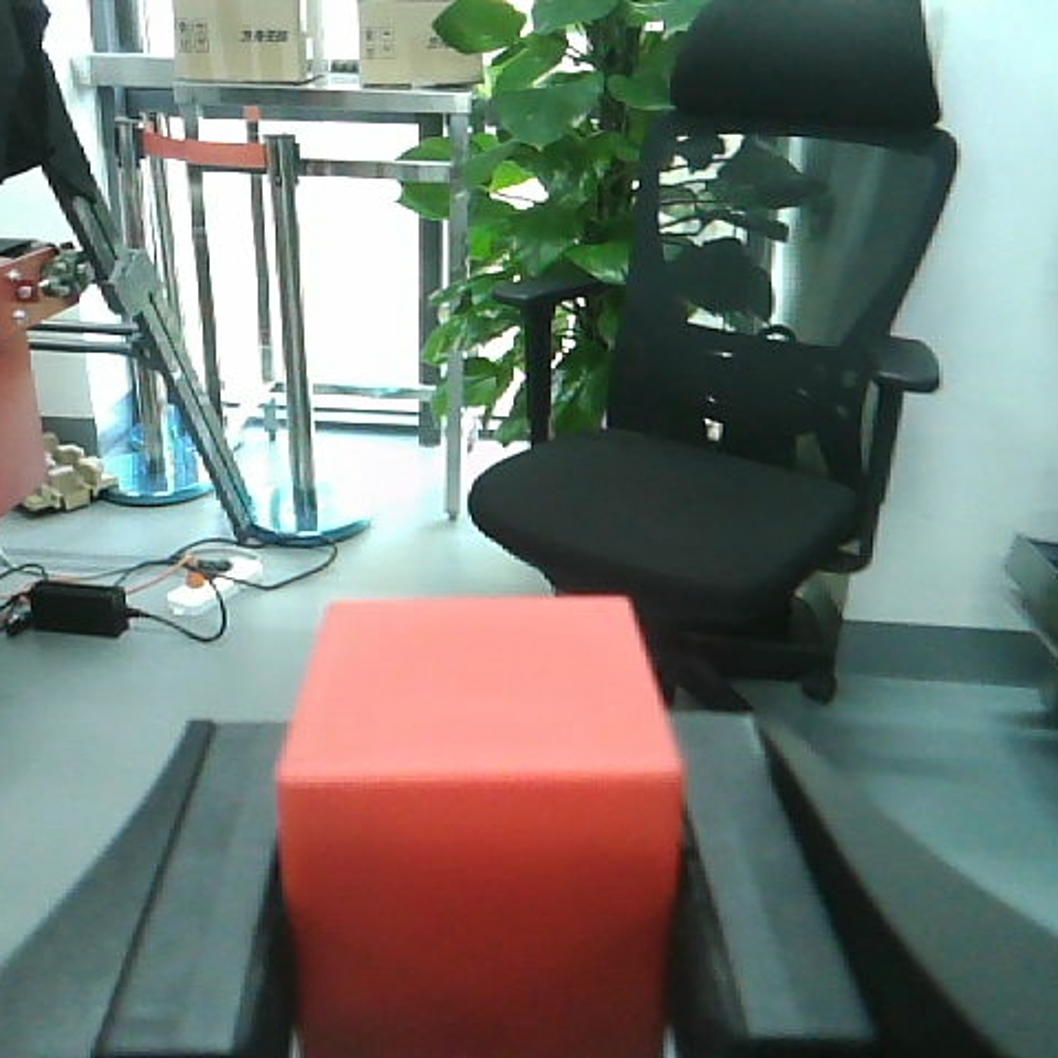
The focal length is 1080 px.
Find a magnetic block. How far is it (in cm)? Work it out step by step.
Position in the image: (479, 781)
Edge pixels: (283, 827), (679, 827)
Size in pixels = 679 - 283 = 396 px
Actual size ~ 3.0 cm
Distance from the camera = focal length * actual size / size in pixels = 1080 * 3.0 / 396 = 8.2 cm
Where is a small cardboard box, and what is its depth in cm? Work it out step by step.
Position in the image: (225, 38)
Edge pixels: (175, 41), (305, 41)
Size in pixels = 305 - 175 = 130 px
Actual size ~ 27.1 cm
Distance from the camera = focal length * actual size / size in pixels = 1080 * 27.1 / 130 = 225.1 cm
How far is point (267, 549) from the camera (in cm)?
241.5
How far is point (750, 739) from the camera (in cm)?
10.4
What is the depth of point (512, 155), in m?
2.077
